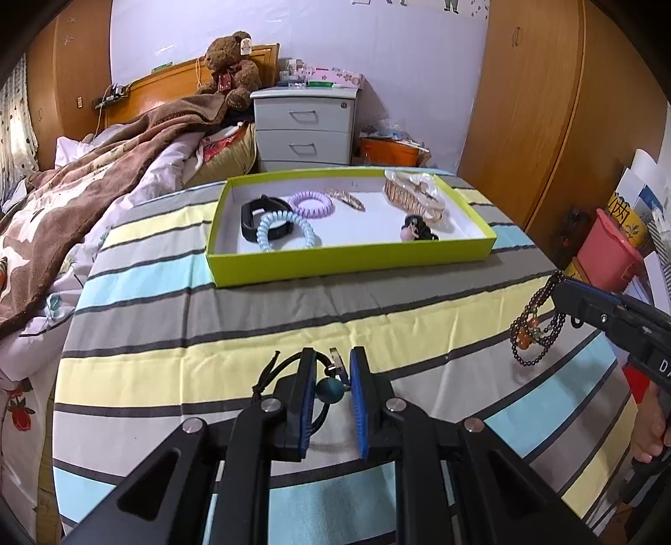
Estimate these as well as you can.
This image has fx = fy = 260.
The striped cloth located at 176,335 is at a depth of seventeen centimetres.
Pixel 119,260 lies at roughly twenty-two centimetres from the camera.
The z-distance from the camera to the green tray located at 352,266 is twenty-one centimetres.
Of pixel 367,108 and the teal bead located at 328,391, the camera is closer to the teal bead located at 328,391.
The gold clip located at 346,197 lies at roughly thirty centimetres from the camera.
